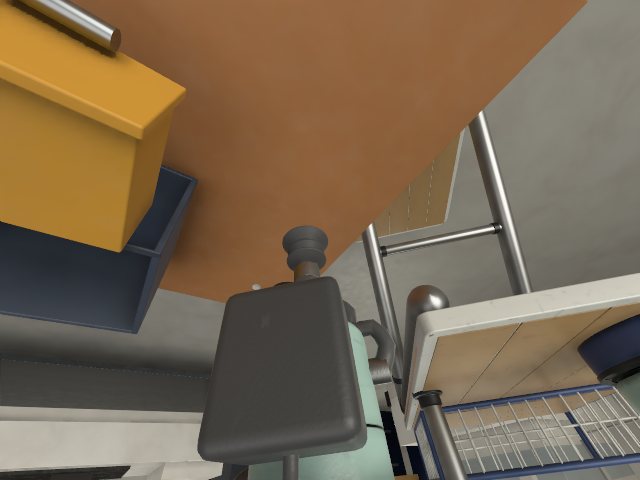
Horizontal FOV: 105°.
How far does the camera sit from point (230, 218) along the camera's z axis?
16.59 inches

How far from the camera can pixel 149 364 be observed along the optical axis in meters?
2.568

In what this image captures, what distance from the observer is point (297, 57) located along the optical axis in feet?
0.900

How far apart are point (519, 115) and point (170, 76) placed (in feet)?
4.491

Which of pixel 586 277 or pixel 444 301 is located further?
pixel 586 277

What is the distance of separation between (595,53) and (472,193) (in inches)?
25.78

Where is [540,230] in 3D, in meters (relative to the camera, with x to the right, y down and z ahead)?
(1.451, -0.063, 1.633)

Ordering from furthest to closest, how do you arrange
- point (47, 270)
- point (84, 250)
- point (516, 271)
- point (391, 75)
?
1. point (516, 271)
2. point (84, 250)
3. point (47, 270)
4. point (391, 75)

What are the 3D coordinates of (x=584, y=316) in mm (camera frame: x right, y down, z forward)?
(283, 82, 266)

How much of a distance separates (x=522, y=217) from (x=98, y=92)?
1.958m

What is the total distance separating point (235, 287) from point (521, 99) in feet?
4.389

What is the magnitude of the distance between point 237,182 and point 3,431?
107.72 inches

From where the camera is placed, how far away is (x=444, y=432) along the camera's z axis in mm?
395

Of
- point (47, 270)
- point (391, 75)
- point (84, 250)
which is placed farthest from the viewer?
point (84, 250)

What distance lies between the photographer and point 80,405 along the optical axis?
261.2 cm

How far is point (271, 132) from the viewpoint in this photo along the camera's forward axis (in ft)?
1.077

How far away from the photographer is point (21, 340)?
6.648 ft

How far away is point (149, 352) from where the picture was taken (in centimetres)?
237.7

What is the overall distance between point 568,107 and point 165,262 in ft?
5.294

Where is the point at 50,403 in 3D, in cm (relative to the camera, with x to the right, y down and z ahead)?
(-270.4, 164.0, 249.0)

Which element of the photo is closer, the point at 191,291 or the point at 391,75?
the point at 391,75

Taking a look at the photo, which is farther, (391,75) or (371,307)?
(371,307)

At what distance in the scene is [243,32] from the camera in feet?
0.839
